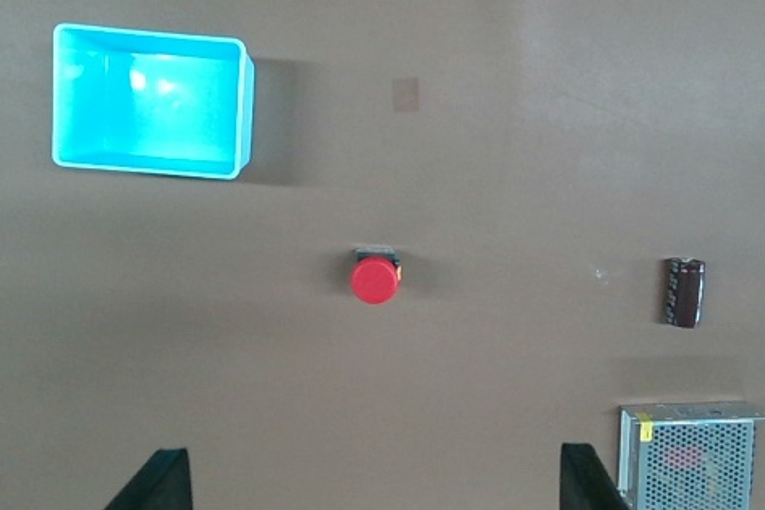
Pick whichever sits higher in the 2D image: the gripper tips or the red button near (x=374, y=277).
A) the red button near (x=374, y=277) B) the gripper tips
A
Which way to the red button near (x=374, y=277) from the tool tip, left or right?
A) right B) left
B
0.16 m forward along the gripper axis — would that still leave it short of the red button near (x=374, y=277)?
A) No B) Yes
B
